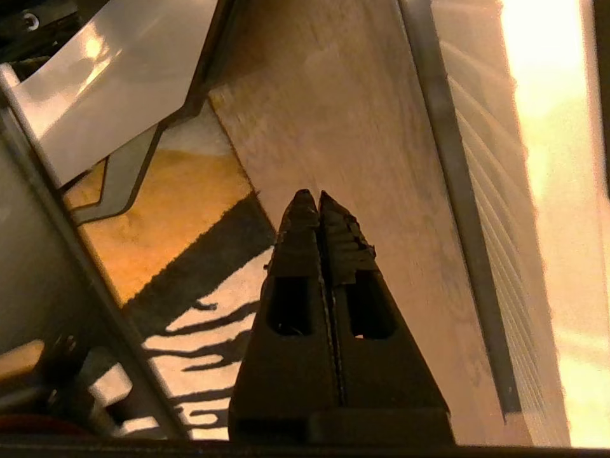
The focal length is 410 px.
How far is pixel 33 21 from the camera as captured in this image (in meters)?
0.28

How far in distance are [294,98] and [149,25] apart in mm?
279

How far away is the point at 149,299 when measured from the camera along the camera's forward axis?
0.73 metres

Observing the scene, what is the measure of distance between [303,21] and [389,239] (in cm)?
32.2

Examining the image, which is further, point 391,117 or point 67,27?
point 391,117

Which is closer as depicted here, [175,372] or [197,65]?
[197,65]

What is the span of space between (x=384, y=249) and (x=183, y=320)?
0.39m

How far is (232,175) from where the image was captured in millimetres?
599

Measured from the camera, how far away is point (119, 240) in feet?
2.22

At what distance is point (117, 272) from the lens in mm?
707

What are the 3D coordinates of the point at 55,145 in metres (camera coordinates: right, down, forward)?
(-0.203, -0.068, 0.319)

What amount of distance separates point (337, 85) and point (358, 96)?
0.03 metres

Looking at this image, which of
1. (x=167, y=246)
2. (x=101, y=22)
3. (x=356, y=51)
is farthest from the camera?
(x=167, y=246)

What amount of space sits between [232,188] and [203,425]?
1.861 feet

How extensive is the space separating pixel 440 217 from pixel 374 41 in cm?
25.5

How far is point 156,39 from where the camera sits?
0.916 ft

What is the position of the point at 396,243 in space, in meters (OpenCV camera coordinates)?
(0.136, 0.022, 0.624)

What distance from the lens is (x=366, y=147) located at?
557mm

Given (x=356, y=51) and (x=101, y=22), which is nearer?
(x=101, y=22)

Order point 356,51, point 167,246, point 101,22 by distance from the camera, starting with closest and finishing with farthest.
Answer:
point 101,22 < point 356,51 < point 167,246

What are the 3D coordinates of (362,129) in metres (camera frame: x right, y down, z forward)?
(0.075, -0.131, 0.546)

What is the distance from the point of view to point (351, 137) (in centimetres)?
55.3

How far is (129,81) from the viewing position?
0.967 ft
